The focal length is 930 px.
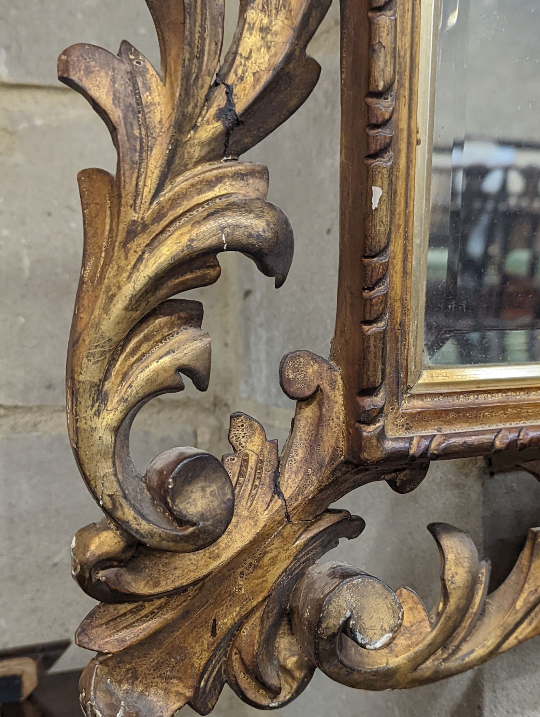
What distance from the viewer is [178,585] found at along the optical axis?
404 mm

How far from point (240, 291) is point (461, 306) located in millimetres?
412

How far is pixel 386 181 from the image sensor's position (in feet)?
1.30

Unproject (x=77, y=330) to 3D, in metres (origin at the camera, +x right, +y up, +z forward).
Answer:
(-0.08, 0.01, 0.39)

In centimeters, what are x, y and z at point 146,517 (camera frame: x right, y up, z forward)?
(-5, -7, 38)

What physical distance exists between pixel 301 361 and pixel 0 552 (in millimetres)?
443

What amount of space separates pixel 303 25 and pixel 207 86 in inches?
1.8

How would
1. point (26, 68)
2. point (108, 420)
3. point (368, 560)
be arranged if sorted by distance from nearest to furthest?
point (108, 420) → point (368, 560) → point (26, 68)

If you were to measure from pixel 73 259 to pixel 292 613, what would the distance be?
0.43m

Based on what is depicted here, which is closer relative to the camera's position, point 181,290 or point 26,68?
point 181,290

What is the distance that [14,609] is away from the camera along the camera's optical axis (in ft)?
2.51

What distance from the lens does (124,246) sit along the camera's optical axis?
15.2 inches

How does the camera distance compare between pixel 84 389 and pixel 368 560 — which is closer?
pixel 84 389

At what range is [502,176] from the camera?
437mm

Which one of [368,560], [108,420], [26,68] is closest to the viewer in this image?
[108,420]

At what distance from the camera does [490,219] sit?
0.43m

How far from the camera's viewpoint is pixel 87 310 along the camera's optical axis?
15.3 inches

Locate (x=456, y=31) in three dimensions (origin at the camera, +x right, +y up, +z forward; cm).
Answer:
(8, 14, 42)

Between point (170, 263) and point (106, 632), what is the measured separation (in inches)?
6.4

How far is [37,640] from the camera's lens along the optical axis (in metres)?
0.77

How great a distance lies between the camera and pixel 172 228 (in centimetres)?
38

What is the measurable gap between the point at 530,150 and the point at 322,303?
0.25m
